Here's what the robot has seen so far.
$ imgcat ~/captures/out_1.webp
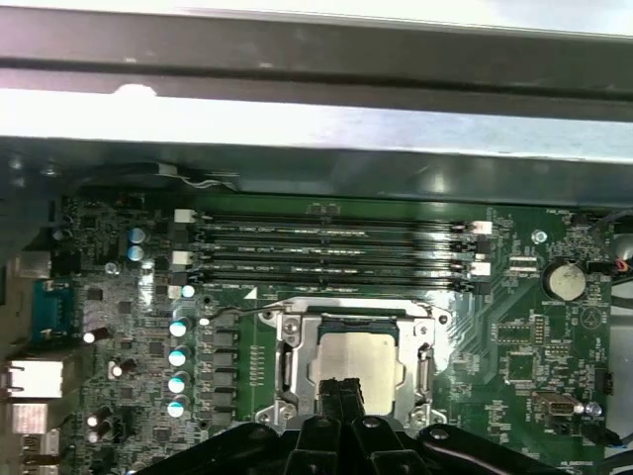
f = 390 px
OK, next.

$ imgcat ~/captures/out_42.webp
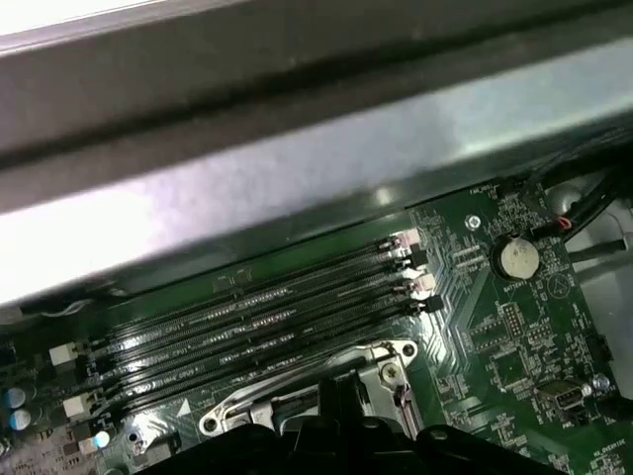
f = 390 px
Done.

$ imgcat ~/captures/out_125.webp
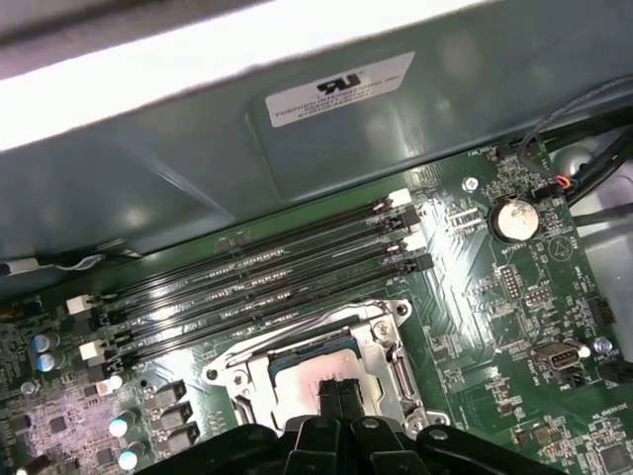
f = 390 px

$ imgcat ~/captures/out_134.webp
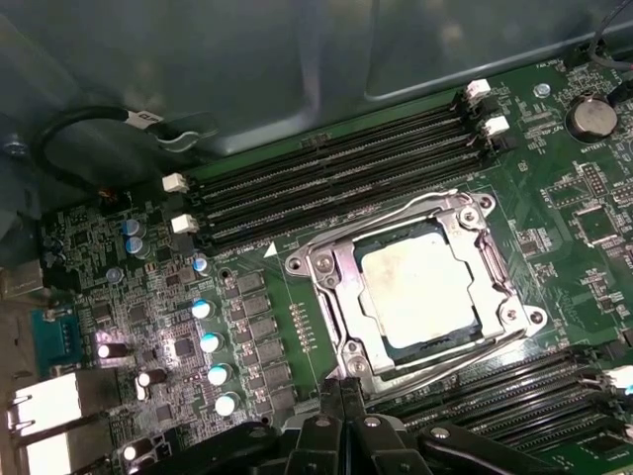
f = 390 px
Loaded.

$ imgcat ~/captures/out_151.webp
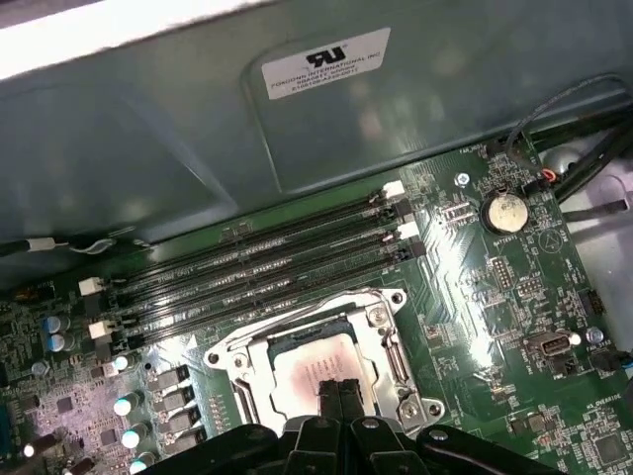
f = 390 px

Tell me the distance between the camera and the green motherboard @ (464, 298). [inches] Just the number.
8
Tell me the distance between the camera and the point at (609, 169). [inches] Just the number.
9
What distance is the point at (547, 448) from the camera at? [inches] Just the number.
7
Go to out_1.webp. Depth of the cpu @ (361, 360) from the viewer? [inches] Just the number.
8
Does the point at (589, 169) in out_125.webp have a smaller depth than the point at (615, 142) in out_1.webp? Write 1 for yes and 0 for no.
0
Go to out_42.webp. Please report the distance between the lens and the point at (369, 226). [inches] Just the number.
7
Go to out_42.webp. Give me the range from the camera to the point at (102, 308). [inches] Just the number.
7
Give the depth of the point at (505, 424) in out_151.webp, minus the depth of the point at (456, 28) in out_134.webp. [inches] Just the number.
1
